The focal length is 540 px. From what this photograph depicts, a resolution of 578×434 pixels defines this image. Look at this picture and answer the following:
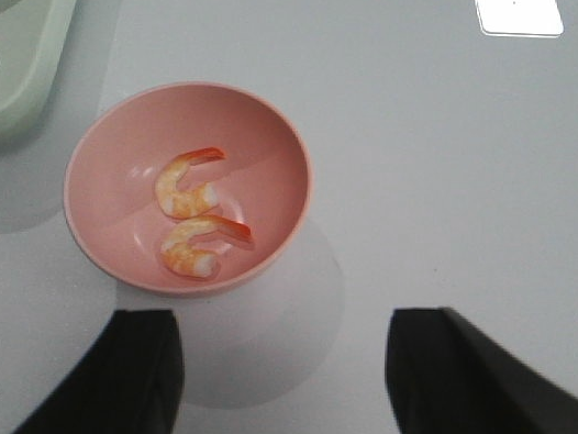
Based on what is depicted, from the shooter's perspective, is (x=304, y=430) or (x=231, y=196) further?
(x=231, y=196)

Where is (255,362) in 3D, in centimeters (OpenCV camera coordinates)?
(-1.9, 8.2, 30.9)

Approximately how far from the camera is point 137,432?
0.090m

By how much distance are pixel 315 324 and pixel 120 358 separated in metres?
0.224

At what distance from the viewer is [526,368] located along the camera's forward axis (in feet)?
0.291

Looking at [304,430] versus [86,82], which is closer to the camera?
[304,430]

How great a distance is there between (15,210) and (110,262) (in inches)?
3.98

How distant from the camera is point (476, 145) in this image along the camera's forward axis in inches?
15.16

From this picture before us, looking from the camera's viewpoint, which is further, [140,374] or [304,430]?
[304,430]

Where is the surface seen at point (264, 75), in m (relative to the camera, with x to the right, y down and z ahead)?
(-0.019, -0.107, 0.407)

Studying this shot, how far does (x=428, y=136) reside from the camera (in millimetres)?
387

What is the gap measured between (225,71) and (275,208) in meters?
0.136

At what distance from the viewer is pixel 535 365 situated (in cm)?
31.6

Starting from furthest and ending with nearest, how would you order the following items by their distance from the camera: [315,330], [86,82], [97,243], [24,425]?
[86,82] → [315,330] → [97,243] → [24,425]

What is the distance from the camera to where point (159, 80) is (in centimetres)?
40.0

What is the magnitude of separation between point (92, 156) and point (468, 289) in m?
0.237

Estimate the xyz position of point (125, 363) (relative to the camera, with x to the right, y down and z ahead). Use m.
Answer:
(-0.031, 0.028, 0.103)

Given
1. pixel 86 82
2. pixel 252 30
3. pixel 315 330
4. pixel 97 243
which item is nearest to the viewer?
pixel 97 243

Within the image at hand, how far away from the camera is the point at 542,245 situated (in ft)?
1.151

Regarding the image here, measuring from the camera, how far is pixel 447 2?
0.450 m

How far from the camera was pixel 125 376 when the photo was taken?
0.328ft

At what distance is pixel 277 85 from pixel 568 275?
0.765 ft

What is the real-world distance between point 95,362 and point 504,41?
42.3 centimetres
